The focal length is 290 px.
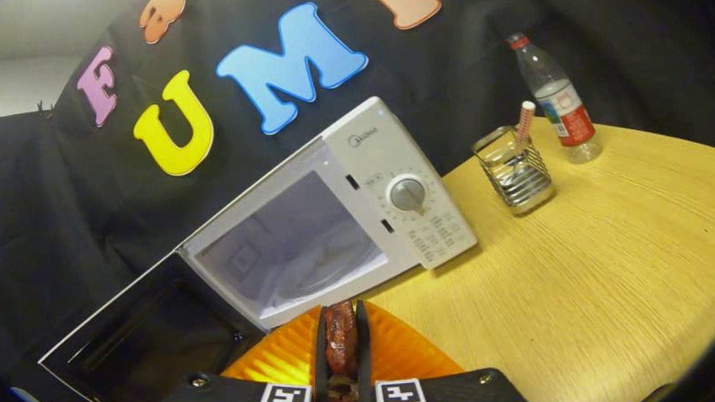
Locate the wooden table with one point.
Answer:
(613, 276)

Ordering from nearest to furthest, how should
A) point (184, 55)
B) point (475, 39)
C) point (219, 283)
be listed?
point (219, 283), point (475, 39), point (184, 55)

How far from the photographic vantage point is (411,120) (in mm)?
683

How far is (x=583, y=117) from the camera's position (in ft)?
0.97

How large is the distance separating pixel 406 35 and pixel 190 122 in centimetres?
66.1

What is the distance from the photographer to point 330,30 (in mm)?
632

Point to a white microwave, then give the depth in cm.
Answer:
[388, 159], 30.0 cm

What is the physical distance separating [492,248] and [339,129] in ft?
0.79

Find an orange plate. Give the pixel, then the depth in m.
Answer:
(285, 361), 0.085 m

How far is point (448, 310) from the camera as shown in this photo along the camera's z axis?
28.5 cm

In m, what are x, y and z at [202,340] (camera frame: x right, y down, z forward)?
(-0.223, 0.239, 0.344)

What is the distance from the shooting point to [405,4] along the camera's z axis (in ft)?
1.94

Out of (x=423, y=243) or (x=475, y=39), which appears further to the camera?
(x=475, y=39)

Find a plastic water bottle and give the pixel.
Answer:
(557, 101)

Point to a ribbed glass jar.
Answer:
[514,173]

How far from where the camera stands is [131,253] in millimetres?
859

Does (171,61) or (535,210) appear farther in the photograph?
(171,61)

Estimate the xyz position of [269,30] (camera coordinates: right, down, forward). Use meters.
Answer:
(-0.231, -0.526, 0.642)

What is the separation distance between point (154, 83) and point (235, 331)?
87.0cm

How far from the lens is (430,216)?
0.33 m

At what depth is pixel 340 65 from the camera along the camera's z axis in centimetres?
66.0

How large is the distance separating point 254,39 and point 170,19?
38.2cm
